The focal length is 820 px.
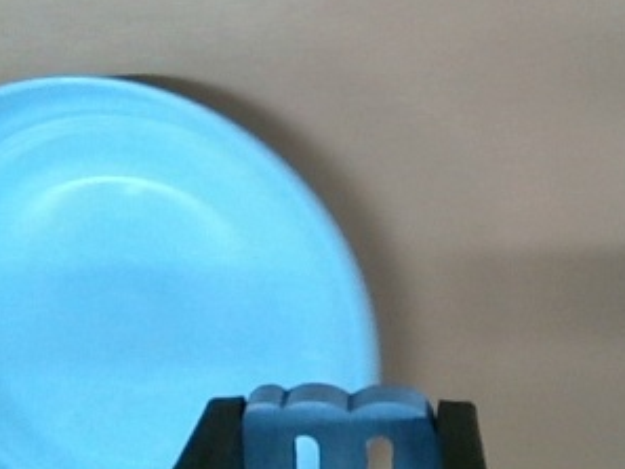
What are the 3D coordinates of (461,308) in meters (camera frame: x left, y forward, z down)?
(-0.055, 0.299, 0.027)

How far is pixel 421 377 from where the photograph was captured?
0.309 m

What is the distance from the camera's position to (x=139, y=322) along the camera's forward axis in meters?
0.322

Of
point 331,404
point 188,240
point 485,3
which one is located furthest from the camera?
point 188,240

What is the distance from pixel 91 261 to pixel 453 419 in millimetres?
201

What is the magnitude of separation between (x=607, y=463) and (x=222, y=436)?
0.206 metres

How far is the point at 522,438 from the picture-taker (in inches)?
12.14

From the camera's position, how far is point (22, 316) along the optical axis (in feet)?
1.088

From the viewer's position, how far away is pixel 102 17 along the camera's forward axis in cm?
29.6

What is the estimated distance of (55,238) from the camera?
0.319 m

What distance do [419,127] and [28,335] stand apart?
174 mm

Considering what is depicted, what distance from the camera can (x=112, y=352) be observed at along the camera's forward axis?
327mm

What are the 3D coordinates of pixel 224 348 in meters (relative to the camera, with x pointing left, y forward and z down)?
(0.033, 0.317, 0.042)

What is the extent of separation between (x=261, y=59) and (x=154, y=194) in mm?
64

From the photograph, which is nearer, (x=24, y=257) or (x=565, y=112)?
(x=565, y=112)

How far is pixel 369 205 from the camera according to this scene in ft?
0.967

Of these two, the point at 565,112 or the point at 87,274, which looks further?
the point at 87,274
